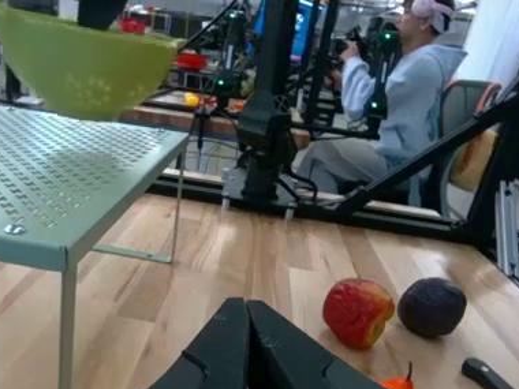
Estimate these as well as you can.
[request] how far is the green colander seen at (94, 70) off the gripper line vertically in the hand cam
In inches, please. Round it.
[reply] up 3
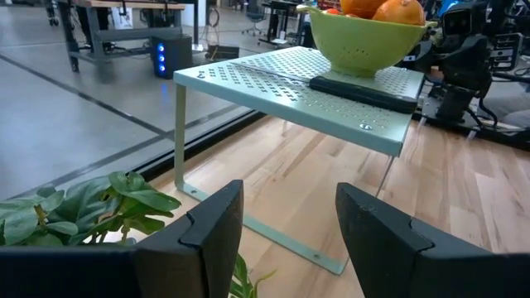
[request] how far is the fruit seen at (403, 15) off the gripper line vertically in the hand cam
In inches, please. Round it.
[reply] up 4
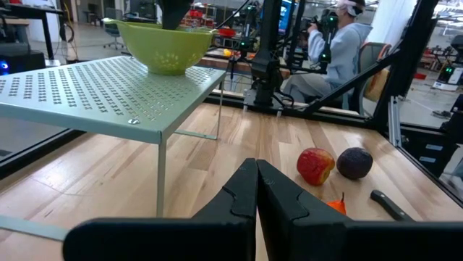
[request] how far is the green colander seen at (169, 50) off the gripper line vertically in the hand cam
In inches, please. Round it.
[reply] up 2
